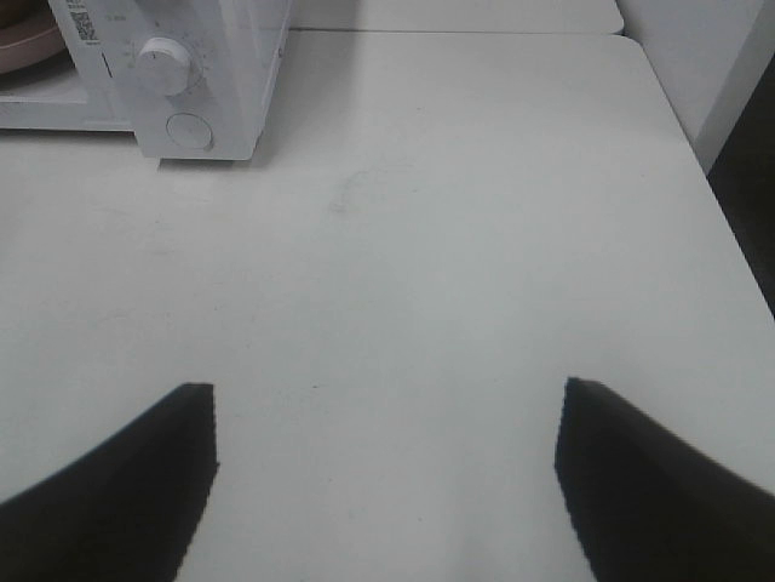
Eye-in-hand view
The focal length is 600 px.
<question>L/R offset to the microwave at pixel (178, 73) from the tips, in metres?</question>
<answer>My estimate is 0.141 metres to the left.</answer>
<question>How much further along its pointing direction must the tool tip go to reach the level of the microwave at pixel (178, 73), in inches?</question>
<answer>Roughly 14.0 inches.</answer>
